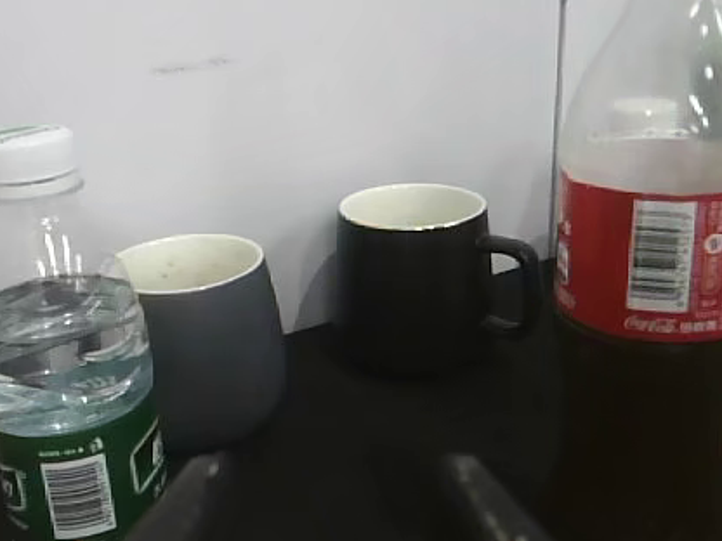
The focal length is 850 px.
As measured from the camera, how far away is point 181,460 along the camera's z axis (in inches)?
14.92

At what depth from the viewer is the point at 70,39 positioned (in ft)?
1.33

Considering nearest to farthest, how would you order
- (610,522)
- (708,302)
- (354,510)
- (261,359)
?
(708,302)
(610,522)
(354,510)
(261,359)

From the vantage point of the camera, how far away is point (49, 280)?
264 mm

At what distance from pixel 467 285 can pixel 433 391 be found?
0.06 metres

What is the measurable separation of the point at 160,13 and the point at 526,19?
228mm

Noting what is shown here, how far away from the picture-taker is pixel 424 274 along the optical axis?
0.42 metres

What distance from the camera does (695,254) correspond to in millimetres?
230

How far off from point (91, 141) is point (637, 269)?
28.8 cm

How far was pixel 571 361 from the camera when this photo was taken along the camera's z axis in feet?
0.85

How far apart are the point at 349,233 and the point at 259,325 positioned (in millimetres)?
72

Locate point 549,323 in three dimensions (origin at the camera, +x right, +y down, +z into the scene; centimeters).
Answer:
(10.5, 3.0, 48.7)

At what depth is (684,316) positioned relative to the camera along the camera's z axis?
0.24 metres

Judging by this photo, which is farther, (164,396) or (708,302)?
(164,396)

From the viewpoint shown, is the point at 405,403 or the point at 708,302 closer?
the point at 708,302

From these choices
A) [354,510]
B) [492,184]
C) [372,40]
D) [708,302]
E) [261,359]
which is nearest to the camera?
[708,302]

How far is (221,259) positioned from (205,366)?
7.7 centimetres

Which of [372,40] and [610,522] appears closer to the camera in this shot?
[610,522]

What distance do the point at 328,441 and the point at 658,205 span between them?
20.5 centimetres

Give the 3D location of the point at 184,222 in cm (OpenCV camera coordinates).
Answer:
(-9.5, -2.6, 45.7)

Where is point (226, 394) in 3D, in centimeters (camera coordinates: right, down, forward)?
(-6.0, 5.5, 37.7)

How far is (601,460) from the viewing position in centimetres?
26.4

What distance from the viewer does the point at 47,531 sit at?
10.92 inches
